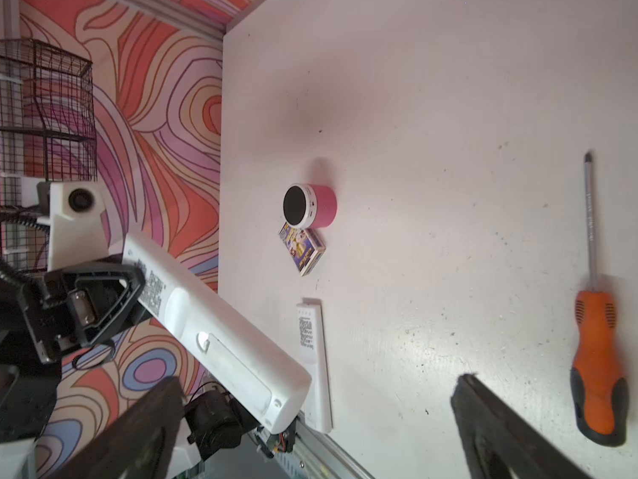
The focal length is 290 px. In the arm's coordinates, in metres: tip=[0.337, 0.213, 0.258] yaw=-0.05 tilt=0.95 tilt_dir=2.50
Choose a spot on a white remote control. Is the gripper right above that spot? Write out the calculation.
White remote control: pixel (225, 340)
Where the gripper would land: (519, 288)
Gap right in the image ~ -0.113 m
Gap up in the image ~ -0.020 m
Image right, in the arm's axes = (cos(yaw), sin(yaw)) = (cos(-0.05), sin(-0.05)) = (0.999, -0.050)
Image up, in the arm's axes = (-sin(yaw), cos(yaw)) = (0.050, 0.999)
Move = gap right * image right + gap up * image up = -0.113 * (0.999, -0.050) + (-0.020) * (0.050, 0.999) = (-0.114, -0.014) m
Goal = tip + move = (0.337, 0.213) + (-0.114, -0.014) = (0.223, 0.199) m
Length of the move = sqrt((-0.114)**2 + (-0.014)**2) = 0.115 m
Lined up (within 0.02 m)? 0.115 >= 0.02, so no
